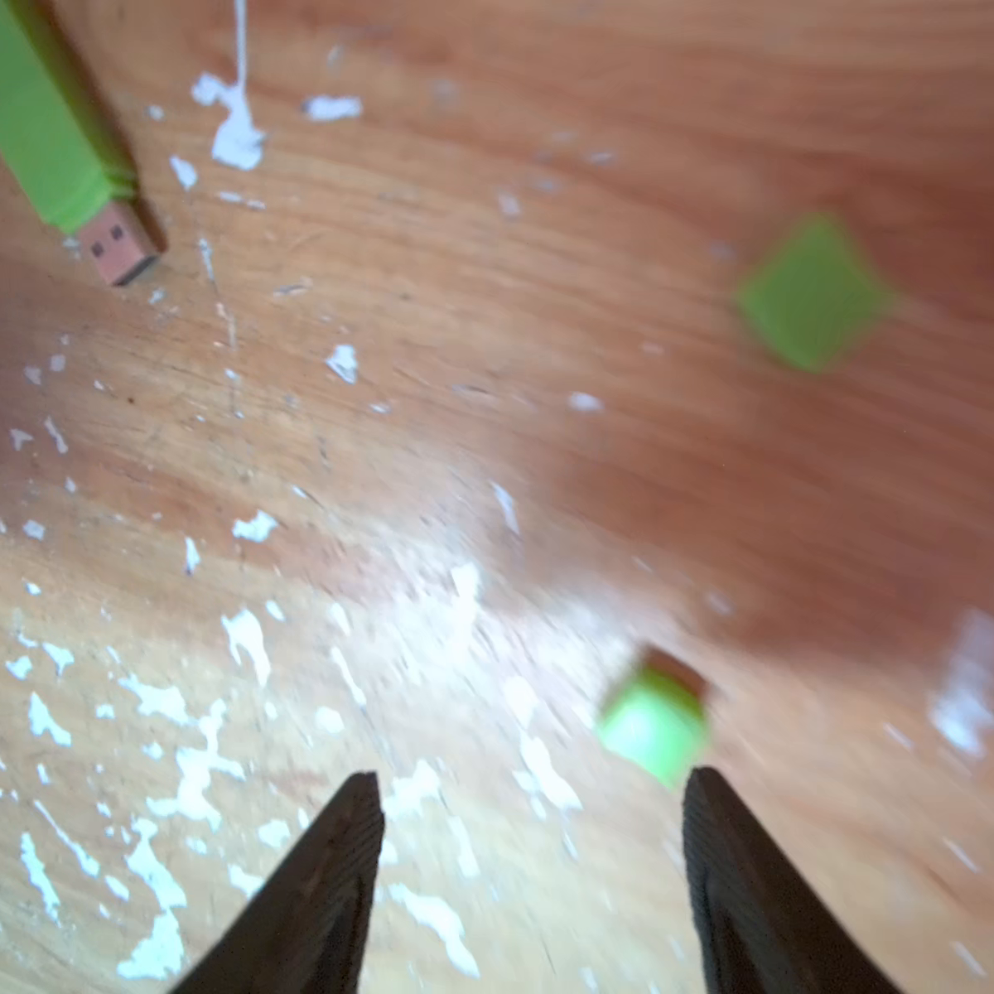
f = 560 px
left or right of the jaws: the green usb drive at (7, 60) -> Left
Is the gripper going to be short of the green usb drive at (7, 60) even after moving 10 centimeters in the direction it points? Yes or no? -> No
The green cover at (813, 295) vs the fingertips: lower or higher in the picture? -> Higher
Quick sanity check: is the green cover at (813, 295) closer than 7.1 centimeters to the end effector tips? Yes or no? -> No
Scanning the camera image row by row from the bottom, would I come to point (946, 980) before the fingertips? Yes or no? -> Yes
